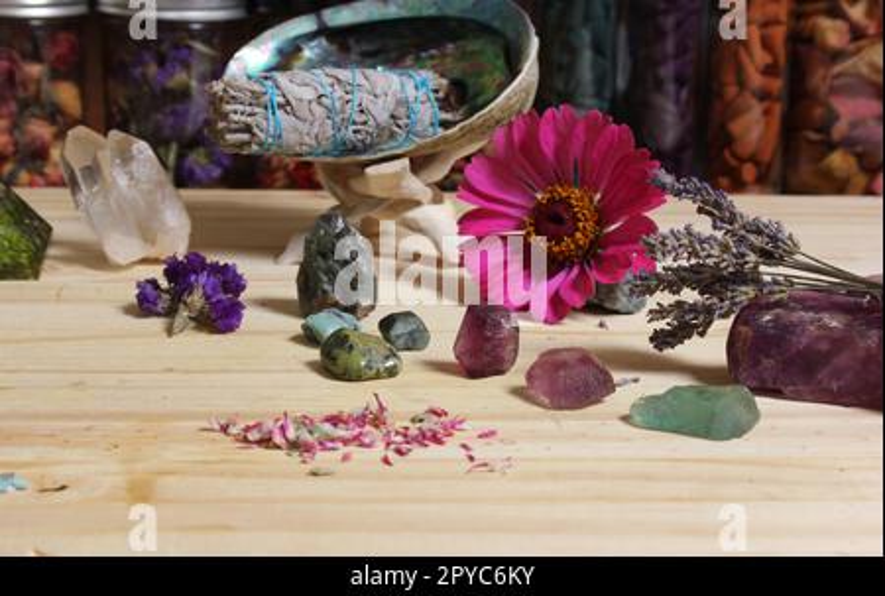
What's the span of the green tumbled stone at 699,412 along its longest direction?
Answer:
Around 0.041 m
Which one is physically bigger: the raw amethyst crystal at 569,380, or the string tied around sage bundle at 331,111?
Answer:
The string tied around sage bundle
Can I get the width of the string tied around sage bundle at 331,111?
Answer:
Around 0.035 m
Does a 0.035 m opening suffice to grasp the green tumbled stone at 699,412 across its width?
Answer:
Yes
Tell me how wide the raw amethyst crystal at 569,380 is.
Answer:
Around 0.020 m
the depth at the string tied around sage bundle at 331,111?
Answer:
Around 0.976 m
